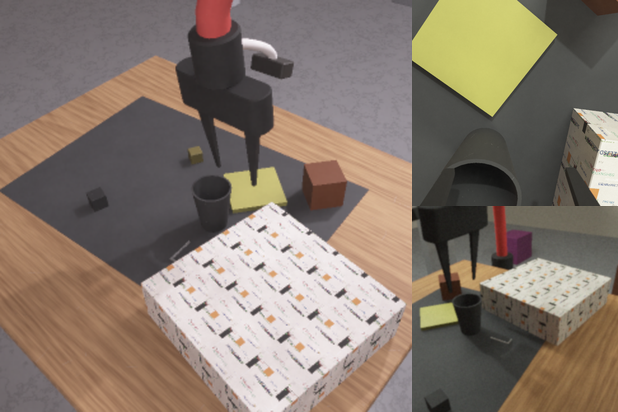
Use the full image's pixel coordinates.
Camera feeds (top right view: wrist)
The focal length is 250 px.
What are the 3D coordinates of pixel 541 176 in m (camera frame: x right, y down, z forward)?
(0.029, 0.080, 0.274)

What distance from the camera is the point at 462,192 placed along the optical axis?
221 millimetres

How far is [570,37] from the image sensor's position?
234mm

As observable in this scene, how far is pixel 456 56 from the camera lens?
0.23m

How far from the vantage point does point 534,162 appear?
0.27 meters

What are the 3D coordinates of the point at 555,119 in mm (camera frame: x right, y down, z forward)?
(42, 17, 257)

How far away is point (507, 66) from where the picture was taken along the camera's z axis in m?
0.23

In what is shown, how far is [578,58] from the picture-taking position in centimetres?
24.0

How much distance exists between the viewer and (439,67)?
0.23 meters

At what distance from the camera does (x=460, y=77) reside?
0.23 m

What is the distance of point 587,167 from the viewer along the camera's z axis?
7.86 inches

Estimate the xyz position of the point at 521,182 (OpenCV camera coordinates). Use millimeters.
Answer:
(7, 87, 275)

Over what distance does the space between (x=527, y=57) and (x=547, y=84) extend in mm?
36
